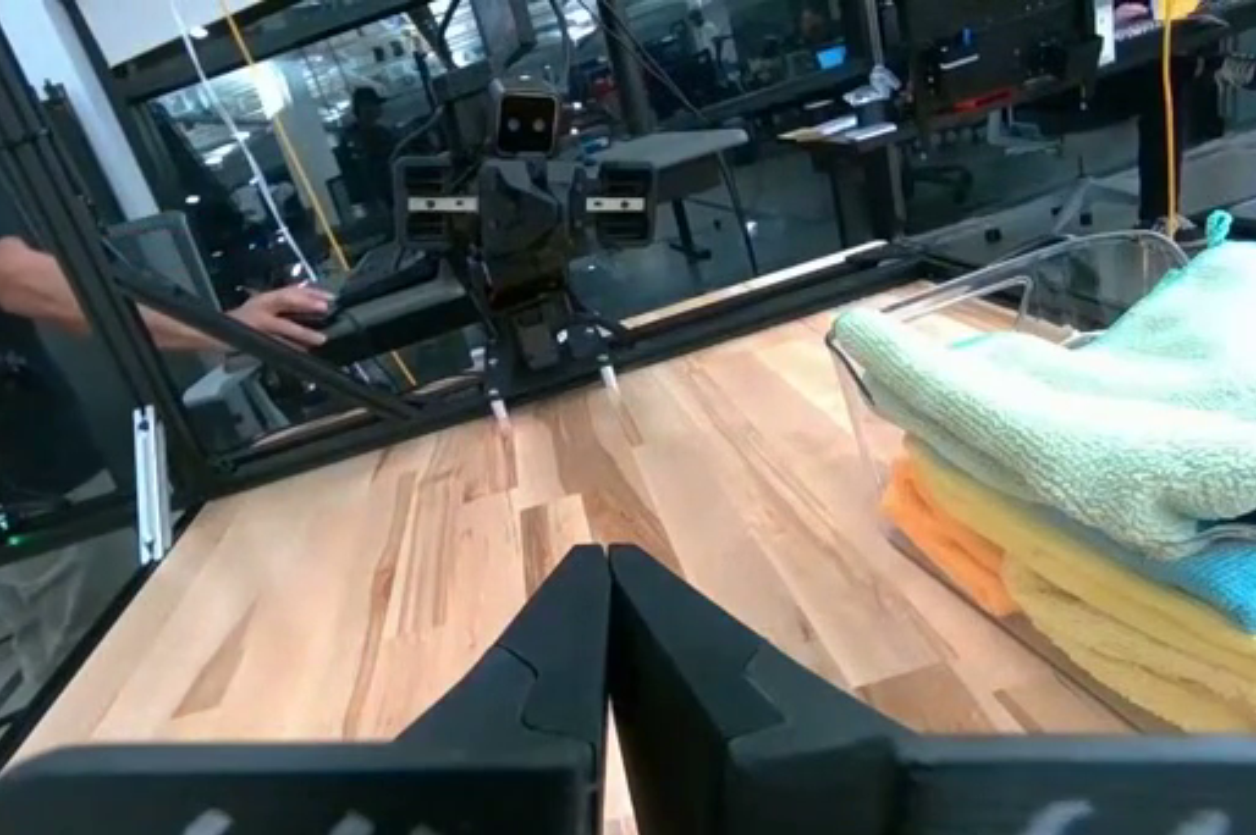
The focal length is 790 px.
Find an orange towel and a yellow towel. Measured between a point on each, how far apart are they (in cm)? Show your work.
Orange towel: at (954, 548), depth ≈ 35.1 cm
Yellow towel: at (1193, 648), depth ≈ 24.0 cm
Difference across the image ≈ 2.2 cm
Depth difference = 35.1 - 24.0 = 11.1 cm
Total distance = √(difference across the image² + depth difference²) = √(2.2² + 11.1²) = 11.3 cm
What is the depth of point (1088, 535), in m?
0.267
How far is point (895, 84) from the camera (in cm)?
234.4
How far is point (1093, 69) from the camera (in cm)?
220.8
